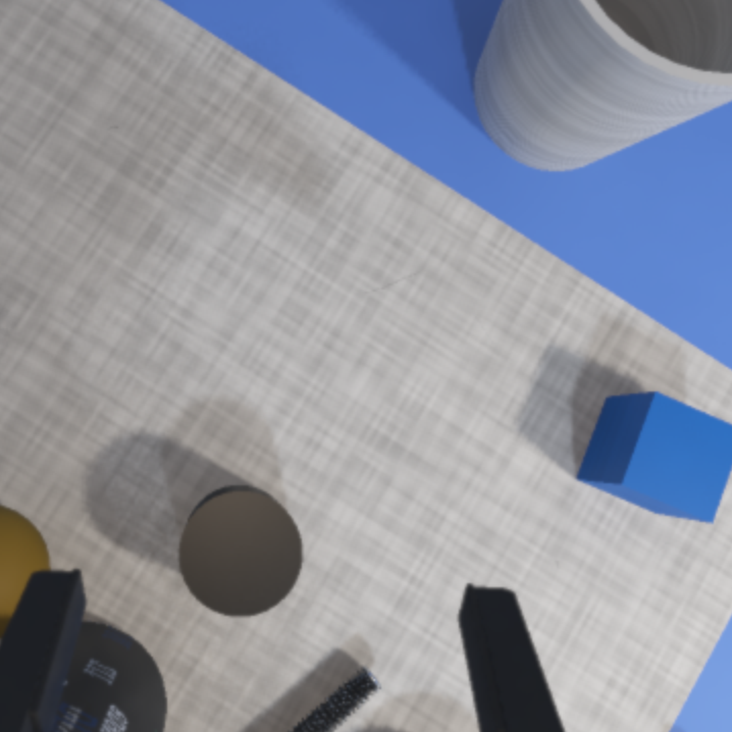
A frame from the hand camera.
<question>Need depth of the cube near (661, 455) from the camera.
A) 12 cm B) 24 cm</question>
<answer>B</answer>
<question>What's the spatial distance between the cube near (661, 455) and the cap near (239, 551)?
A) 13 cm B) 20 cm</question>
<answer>A</answer>
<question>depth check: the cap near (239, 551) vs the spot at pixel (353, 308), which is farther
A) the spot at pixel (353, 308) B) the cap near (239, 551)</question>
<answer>A</answer>
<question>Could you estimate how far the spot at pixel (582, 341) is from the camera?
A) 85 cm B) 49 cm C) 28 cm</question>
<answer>C</answer>
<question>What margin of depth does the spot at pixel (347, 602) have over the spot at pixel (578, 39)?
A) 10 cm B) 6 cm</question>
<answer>B</answer>
